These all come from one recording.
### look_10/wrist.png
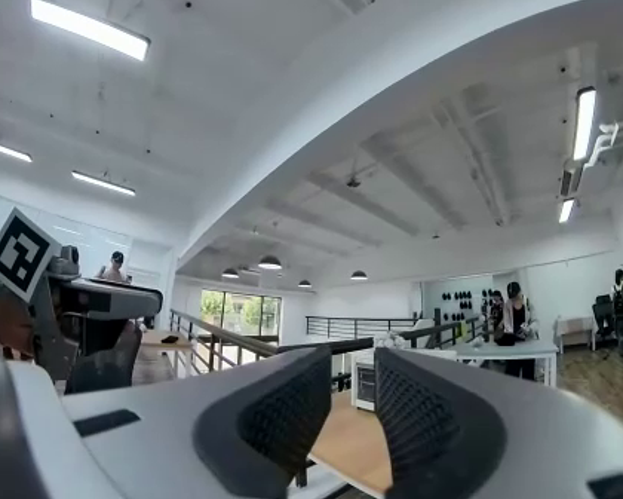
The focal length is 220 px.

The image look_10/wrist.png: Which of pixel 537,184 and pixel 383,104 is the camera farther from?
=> Pixel 537,184.
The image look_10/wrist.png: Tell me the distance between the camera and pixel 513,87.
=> It's 154 cm away.
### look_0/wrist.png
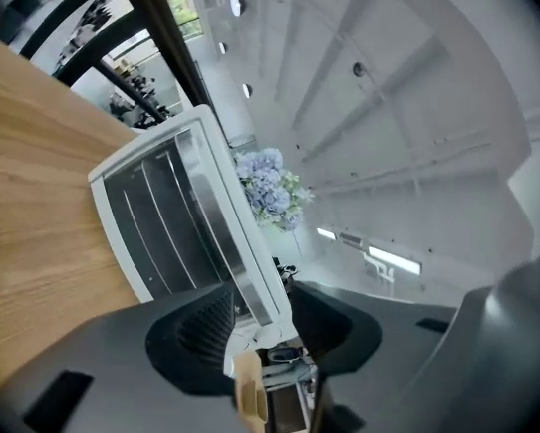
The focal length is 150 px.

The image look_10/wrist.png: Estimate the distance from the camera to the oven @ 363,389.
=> 94 cm.
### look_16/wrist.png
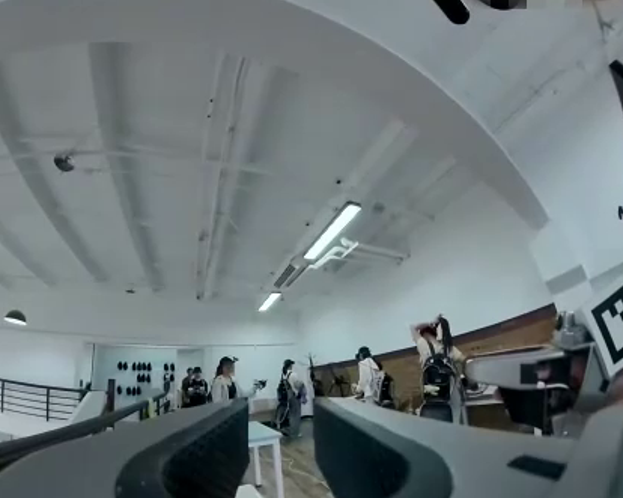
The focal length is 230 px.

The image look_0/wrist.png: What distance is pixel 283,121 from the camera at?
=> Roughly 588 cm.
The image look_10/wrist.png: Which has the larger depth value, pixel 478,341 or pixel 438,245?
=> Pixel 438,245 is further.
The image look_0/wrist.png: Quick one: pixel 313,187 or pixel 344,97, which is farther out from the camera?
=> Pixel 313,187 is deeper.
